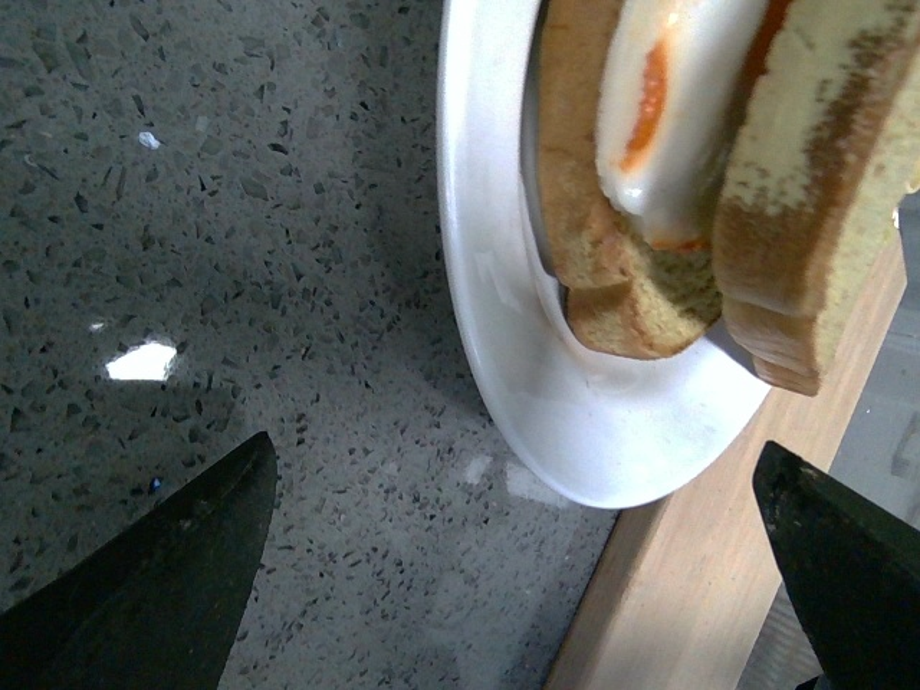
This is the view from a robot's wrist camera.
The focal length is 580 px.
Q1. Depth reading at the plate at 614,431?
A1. 15.5 cm

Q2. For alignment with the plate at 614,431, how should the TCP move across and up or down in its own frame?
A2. Right by 3.2 cm, then down by 2.9 cm

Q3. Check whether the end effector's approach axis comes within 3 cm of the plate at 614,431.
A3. No

